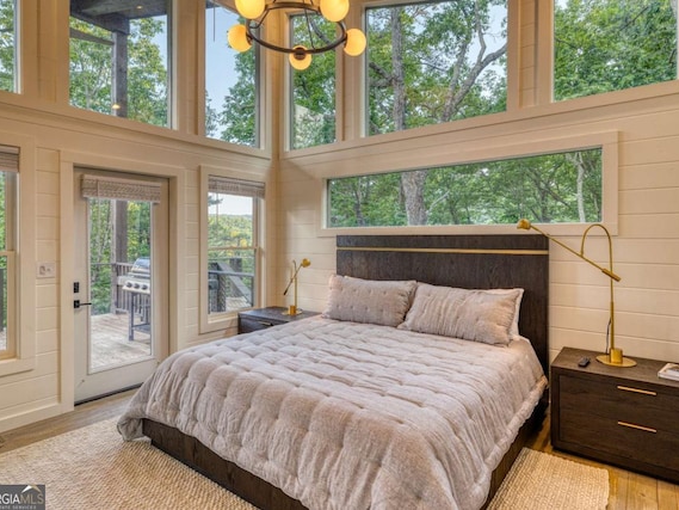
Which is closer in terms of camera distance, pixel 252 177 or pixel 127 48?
pixel 127 48

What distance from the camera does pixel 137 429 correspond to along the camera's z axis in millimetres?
2778

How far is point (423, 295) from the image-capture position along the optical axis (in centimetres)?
338

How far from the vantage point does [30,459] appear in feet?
8.44

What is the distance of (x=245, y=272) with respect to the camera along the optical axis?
15.7 feet

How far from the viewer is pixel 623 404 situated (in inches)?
93.2

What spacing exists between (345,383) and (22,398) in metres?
2.62

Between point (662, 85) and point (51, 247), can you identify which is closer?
point (662, 85)

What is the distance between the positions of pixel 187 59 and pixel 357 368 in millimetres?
3505

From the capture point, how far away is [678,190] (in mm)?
2653

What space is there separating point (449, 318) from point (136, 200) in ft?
9.69

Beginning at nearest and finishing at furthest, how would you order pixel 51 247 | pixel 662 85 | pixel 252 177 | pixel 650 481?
pixel 650 481 < pixel 662 85 < pixel 51 247 < pixel 252 177

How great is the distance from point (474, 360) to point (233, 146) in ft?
11.0

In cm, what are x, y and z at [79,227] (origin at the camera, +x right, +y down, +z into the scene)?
(-218, -23, 346)

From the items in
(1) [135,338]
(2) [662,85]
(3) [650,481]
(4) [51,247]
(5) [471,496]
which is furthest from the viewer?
(1) [135,338]

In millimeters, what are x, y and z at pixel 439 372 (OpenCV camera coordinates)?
(560, 651, 2243)

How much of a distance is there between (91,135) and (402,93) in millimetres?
2819

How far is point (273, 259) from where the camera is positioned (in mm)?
4978

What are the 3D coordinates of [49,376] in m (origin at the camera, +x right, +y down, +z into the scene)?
(-2.25, 0.95, 3.22)

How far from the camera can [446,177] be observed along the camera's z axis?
3.73 m

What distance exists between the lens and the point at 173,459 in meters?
2.55

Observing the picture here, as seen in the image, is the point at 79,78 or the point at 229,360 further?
the point at 79,78

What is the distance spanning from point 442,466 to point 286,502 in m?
0.80
